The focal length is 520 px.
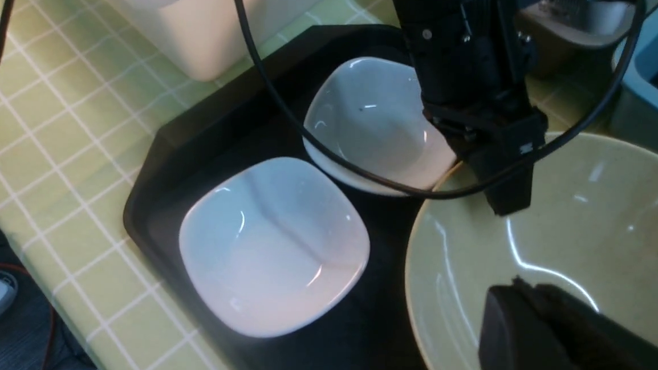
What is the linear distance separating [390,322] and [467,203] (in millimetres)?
103

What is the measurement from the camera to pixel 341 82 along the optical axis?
446mm

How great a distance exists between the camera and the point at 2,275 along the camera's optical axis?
1.117 meters

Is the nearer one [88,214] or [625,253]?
[625,253]

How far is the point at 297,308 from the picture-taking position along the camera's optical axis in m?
0.367

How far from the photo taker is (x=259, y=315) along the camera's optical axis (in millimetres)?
364

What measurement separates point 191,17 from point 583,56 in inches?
13.68

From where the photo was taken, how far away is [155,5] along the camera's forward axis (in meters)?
0.351

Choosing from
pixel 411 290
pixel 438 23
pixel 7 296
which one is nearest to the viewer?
pixel 438 23

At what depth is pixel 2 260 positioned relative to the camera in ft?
3.706

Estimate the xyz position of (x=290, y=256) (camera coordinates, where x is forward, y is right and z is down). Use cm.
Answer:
(39.6, -3.0, 5.5)

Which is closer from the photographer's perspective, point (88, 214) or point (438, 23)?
point (438, 23)

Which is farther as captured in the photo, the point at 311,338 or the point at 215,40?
the point at 215,40

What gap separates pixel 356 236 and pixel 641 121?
0.752 ft

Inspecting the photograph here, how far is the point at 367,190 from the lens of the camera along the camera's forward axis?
39.7 cm

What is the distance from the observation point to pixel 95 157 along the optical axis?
452 millimetres

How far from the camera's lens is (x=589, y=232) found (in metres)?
0.361

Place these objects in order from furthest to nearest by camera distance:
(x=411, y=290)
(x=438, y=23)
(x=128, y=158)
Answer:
(x=128, y=158) > (x=411, y=290) > (x=438, y=23)

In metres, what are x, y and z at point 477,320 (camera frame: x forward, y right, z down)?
(0.365, 0.105, 0.096)

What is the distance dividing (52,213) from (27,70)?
6.30 inches

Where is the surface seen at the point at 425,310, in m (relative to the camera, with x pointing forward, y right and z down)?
(0.326, 0.061, 0.080)

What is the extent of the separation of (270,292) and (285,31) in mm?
264

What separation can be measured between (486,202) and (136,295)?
0.880ft
